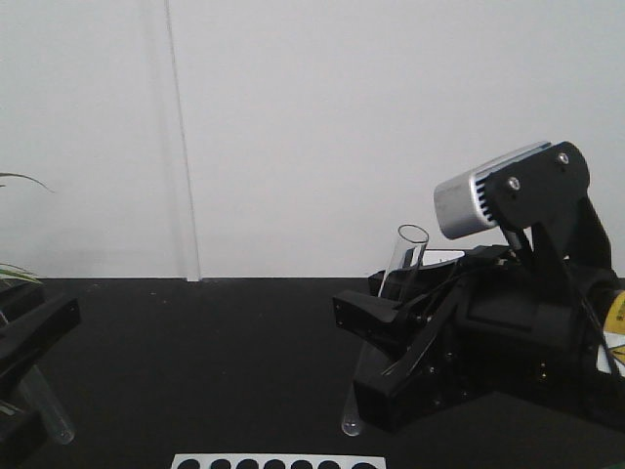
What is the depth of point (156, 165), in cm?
90.9
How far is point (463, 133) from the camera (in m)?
0.88
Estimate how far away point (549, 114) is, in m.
0.87
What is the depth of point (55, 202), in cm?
94.1
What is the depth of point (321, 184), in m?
0.93
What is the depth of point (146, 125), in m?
0.88
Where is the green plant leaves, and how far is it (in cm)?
(8, 273), 56.0 cm
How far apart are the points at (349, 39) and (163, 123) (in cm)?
36.2
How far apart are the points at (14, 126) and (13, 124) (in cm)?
0.4
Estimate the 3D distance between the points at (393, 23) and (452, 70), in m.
0.13
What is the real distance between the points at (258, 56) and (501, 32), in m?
0.41
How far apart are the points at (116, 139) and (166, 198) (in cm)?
14.1
